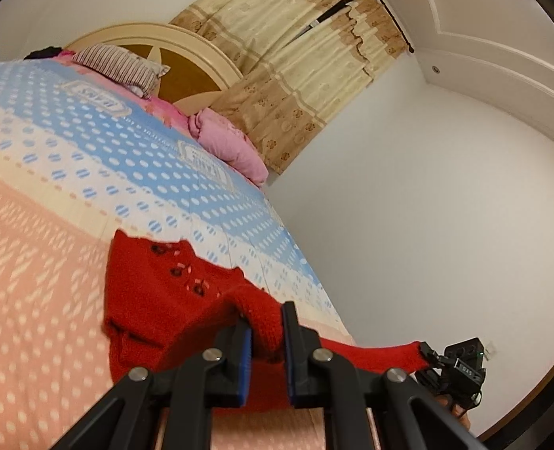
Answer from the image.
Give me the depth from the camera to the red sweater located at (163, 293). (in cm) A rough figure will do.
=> roughly 30 cm
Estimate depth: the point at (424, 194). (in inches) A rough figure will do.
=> roughly 63 in
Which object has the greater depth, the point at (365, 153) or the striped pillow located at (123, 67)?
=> the point at (365, 153)
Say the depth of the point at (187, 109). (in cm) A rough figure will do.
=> roughly 153 cm
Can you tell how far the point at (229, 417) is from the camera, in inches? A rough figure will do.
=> roughly 9 in
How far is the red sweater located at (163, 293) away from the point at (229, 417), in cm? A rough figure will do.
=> roughly 19 cm
